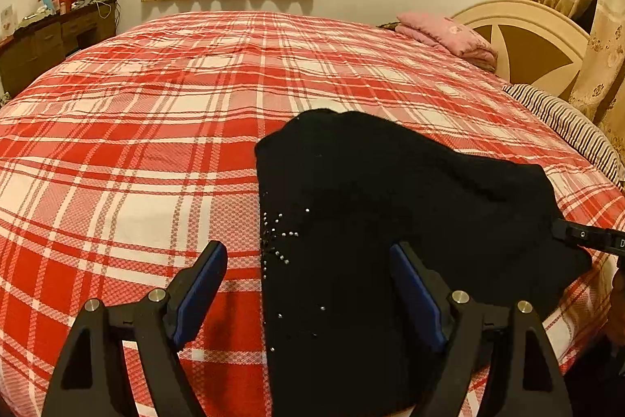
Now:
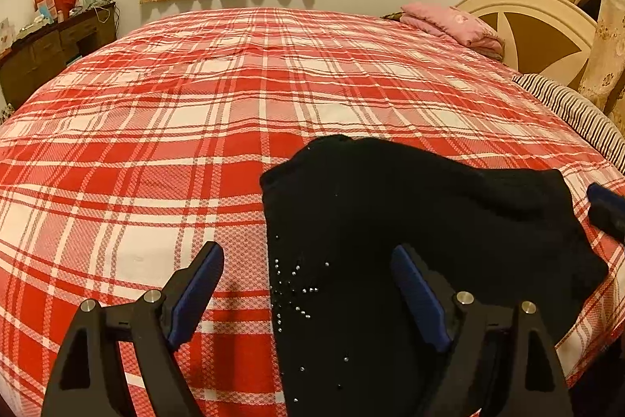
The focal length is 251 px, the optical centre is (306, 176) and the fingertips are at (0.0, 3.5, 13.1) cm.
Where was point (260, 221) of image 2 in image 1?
[255, 191]
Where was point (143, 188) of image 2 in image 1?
[145, 162]
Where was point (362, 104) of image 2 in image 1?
[352, 102]
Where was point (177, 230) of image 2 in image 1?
[176, 197]
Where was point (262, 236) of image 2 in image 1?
[256, 204]
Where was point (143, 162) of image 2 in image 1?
[146, 140]
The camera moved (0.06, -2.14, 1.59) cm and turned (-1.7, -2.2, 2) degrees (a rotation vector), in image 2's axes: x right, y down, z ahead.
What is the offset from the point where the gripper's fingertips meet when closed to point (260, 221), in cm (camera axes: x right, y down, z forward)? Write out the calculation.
Same point in image 1: (255, 191)
Lens distortion: small
With the camera's turn undone = (255, 191) rotated by (1.7, 2.2, -2) degrees = (265, 185)
Parallax in y = 185 - 221 = -36 px
Pixels from centre = 185 - 176 = 9 px
Depth = (focal length * move down - pixels from centre * move ahead) / parallax = (251 * (-2.14) - 9 * 1.59) / (-36) = (-537.14 - 14.31) / (-36) = -551.45 / (-36) = 15.3 cm
Right of the camera = (x - centre x) * depth / focal length = (260 - 306) * 15.3 / 251 = -2.8 cm
Down from the camera = (y - centre y) * depth / focal length = (221 - 176) * 15.3 / 251 = 2.7 cm
From the fingertips = (right, down, depth) - fingertips = (-2.8, 2.7, 15.3) - (0.0, 3.5, 13.1) = (-2.8, -0.8, 2.2) cm
Would closing now pinch that exact spot? no
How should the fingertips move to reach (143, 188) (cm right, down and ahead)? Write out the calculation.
Same point in image 1: (145, 162)
Lens distortion: too large to triangulate
Estimated depth ~ 16.1 cm
Right of the camera ~ -12.4 cm
Down from the camera ~ 0.9 cm
From the fingertips = (right, down, depth) - fingertips = (-12.4, 0.9, 16.1) - (0.0, 3.5, 13.1) = (-12.4, -2.6, 3.0) cm
Would closing now pinch that exact spot? no
